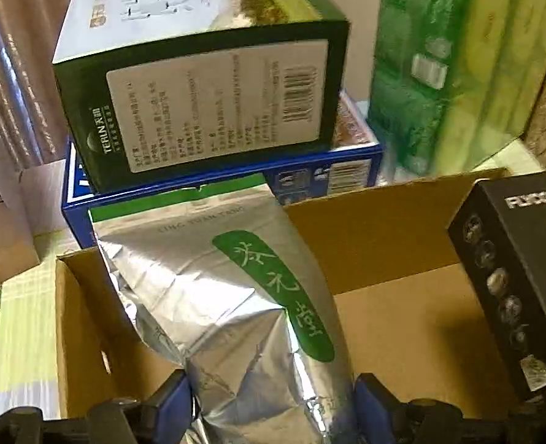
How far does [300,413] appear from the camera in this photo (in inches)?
4.73

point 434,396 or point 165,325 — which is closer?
point 165,325

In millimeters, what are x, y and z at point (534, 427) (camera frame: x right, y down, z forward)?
(55, 42, 77)

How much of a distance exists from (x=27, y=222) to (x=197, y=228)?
0.350 metres

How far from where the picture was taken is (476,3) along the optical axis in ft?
1.029

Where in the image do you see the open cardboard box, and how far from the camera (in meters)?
(410,323), 0.375 meters

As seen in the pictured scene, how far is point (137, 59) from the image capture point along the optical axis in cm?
27.3

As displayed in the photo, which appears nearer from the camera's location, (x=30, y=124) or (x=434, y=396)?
(x=434, y=396)

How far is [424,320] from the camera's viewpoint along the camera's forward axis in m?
0.377

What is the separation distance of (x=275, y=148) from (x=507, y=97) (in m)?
0.287

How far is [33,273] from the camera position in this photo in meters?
0.407

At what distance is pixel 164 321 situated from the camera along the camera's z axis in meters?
0.133

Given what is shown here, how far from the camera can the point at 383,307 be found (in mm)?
386

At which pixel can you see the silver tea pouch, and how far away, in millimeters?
(246, 323), 130 millimeters

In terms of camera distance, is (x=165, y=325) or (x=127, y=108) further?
(x=127, y=108)

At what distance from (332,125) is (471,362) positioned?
228 millimetres

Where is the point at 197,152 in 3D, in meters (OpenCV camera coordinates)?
(-0.057, -0.054, 0.345)

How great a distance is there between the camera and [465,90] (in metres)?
0.388

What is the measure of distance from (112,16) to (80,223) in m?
0.168
